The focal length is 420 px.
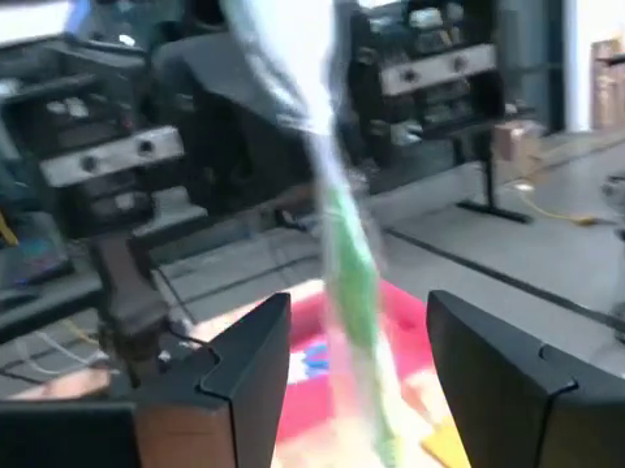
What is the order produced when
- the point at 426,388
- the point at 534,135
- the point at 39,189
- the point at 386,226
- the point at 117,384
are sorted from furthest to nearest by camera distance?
1. the point at 534,135
2. the point at 386,226
3. the point at 117,384
4. the point at 426,388
5. the point at 39,189

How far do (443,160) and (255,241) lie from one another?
7.353 ft

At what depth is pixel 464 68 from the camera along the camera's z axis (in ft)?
0.546

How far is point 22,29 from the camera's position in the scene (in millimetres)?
2957

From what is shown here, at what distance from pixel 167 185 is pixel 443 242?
3024mm

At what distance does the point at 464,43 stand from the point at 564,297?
2.281 m

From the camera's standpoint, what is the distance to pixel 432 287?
245.3cm

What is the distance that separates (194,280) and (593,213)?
2906 mm

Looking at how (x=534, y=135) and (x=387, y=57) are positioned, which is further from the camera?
(x=534, y=135)

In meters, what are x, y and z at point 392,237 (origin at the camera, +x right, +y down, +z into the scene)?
(0.636, 0.026, 3.324)

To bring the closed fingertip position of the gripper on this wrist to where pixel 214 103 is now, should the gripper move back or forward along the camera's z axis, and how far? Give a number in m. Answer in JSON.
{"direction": "forward", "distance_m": 0.036}

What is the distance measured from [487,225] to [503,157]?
1295mm

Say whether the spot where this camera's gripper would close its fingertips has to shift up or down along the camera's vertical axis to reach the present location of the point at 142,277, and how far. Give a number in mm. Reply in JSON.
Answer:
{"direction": "down", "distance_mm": 38}

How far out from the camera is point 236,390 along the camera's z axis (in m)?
0.061

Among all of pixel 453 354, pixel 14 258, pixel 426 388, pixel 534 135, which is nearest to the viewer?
pixel 453 354

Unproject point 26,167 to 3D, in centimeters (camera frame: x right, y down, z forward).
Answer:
(-10.0, -2.4, 15.0)

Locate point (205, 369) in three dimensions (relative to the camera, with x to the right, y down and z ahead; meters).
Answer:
(-0.017, 0.021, 0.066)

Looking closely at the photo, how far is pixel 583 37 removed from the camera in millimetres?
4088

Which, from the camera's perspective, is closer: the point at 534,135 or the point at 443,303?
the point at 443,303

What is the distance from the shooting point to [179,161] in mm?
154

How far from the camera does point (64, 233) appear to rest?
0.512 ft

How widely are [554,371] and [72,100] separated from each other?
166 mm

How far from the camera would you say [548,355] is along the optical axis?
0.068m

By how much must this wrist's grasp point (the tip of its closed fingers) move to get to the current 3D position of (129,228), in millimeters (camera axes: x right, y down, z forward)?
(-83, -21, 52)

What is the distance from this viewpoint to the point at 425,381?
51.5 centimetres

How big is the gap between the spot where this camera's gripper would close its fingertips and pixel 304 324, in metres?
0.558

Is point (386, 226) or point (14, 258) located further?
point (386, 226)
